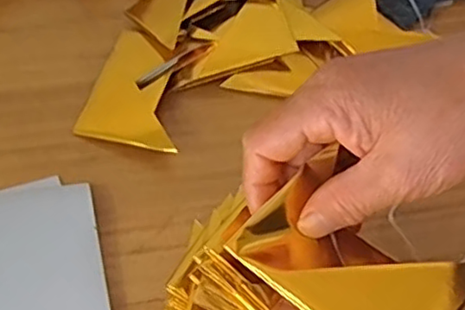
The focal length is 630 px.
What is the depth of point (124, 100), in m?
0.429
